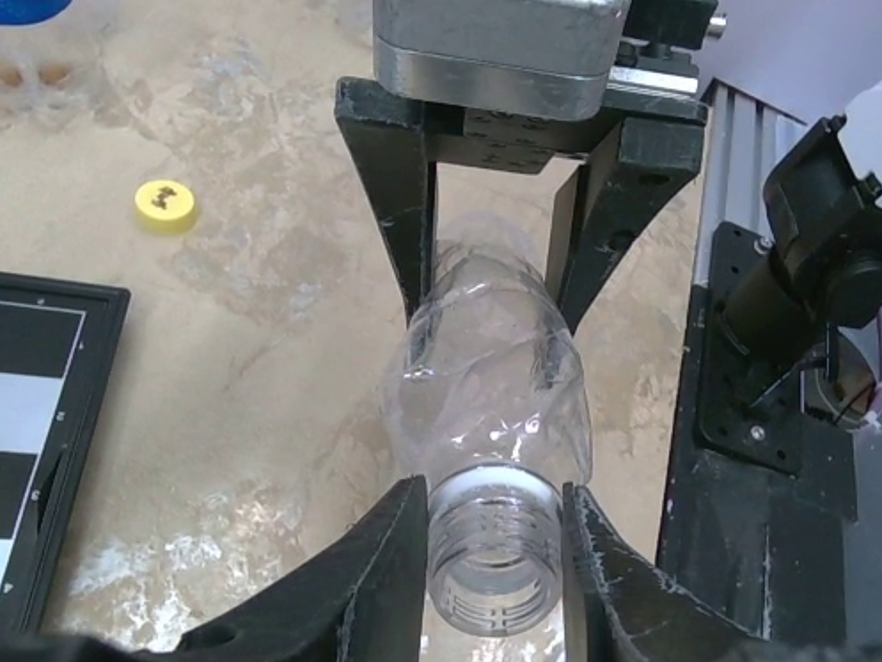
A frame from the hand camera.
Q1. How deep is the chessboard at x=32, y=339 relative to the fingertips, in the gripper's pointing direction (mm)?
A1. 133

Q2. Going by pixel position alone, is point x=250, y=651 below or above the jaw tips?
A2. Below.

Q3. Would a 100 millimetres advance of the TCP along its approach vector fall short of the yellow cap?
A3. Yes.

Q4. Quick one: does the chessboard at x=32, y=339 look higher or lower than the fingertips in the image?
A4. Higher.

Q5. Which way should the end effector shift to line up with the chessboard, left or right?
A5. left

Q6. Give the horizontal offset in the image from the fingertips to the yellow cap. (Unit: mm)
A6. 185 to the left

